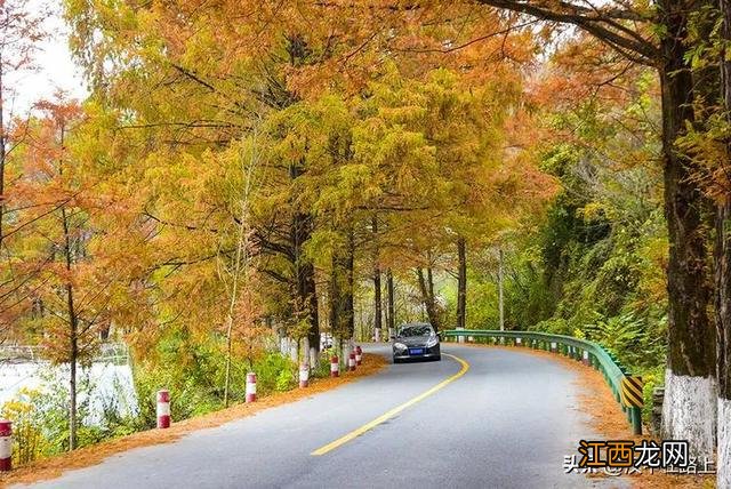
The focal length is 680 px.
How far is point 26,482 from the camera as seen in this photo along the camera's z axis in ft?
25.0

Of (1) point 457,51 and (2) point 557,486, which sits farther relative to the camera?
(1) point 457,51

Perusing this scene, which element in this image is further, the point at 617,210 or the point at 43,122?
the point at 617,210

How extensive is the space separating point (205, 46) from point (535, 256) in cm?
2372

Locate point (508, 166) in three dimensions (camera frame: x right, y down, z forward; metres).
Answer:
(4.31, -2.35, 20.30)

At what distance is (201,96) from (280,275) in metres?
5.66

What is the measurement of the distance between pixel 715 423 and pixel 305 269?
13600 millimetres

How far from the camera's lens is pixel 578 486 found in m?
6.70

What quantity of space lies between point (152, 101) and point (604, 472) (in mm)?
14191

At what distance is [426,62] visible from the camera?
645 inches

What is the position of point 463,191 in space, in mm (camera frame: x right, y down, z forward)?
(2695, -1466, 18641)

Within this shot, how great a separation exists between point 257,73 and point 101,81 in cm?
398

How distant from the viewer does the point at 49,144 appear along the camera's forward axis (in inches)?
479

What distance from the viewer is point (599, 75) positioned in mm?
11477

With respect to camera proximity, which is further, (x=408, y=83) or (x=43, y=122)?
(x=408, y=83)

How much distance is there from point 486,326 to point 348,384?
26.8 metres

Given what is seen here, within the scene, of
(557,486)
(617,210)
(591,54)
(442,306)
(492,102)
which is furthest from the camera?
(442,306)

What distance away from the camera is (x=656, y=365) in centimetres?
1995

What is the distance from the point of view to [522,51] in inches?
374

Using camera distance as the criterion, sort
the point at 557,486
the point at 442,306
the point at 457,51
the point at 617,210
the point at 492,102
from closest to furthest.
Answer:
the point at 557,486, the point at 457,51, the point at 492,102, the point at 617,210, the point at 442,306

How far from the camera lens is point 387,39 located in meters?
11.8

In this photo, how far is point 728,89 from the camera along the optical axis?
521 centimetres

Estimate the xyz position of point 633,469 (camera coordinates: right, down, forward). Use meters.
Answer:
(2.95, 2.48, 7.45)
